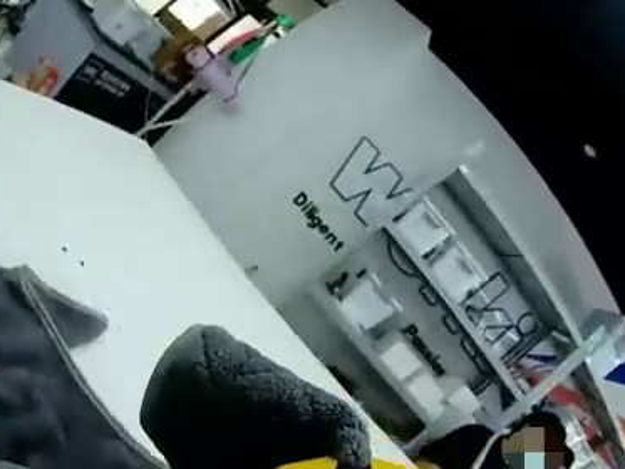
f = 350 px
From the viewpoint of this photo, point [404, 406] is 2.5 m away.
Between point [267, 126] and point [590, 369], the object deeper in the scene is point [267, 126].
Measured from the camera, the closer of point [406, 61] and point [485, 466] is point [485, 466].
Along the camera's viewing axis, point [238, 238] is 2.7 m out.
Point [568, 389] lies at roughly 2.3 m from the camera.
